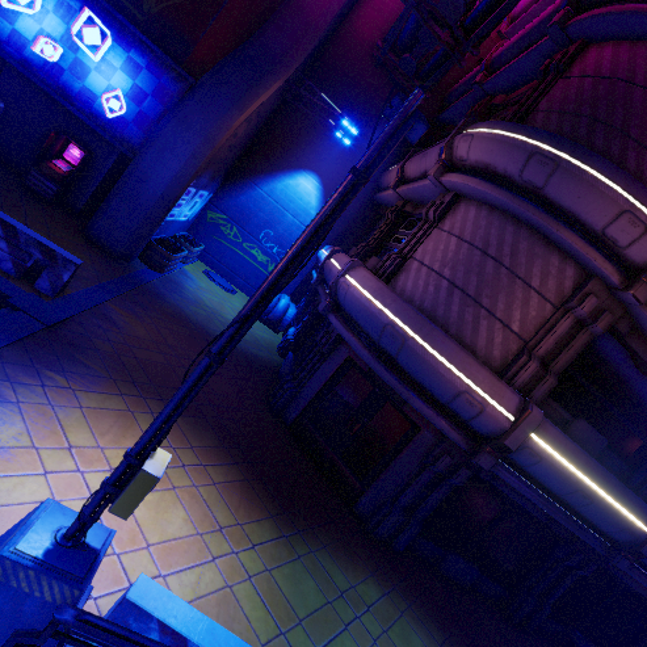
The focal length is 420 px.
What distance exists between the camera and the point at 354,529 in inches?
367

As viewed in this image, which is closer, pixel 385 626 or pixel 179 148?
pixel 385 626

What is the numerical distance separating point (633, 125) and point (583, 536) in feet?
31.3

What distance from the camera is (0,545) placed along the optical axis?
3789 millimetres

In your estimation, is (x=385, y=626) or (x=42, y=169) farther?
(x=42, y=169)

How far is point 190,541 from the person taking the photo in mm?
6130

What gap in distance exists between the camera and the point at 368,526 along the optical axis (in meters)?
9.63

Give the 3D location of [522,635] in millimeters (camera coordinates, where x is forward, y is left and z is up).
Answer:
(10259, -5266, -8219)

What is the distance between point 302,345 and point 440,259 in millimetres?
7700

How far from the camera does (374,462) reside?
1023 centimetres

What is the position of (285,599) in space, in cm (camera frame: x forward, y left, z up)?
(630, 55, -421)

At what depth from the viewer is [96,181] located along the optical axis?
1467 cm

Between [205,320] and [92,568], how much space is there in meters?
11.0

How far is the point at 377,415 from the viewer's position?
10.5 meters

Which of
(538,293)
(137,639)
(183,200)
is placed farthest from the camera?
(183,200)

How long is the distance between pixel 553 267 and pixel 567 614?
10.4 metres

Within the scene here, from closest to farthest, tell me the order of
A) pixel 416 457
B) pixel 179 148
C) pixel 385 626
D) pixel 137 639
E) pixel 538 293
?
pixel 137 639
pixel 385 626
pixel 538 293
pixel 416 457
pixel 179 148

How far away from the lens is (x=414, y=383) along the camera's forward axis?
9081 mm

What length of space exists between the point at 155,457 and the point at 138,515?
2839 mm

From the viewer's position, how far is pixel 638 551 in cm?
934

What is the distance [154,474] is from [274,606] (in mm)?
3856

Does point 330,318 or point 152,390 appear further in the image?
point 330,318

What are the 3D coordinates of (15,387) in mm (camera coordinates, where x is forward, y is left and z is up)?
(6543, 4448, -961)
